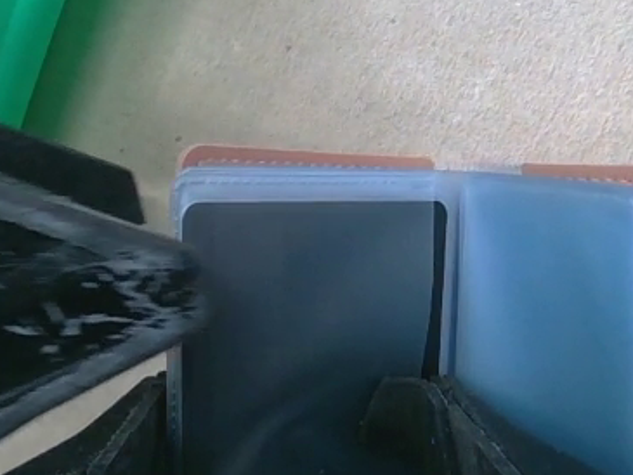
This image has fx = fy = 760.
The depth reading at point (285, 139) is 19.0 cm.
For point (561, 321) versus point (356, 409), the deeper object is point (356, 409).
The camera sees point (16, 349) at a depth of 9.9 cm.
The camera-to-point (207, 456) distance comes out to 12.7 cm.
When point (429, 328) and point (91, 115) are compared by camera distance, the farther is point (91, 115).
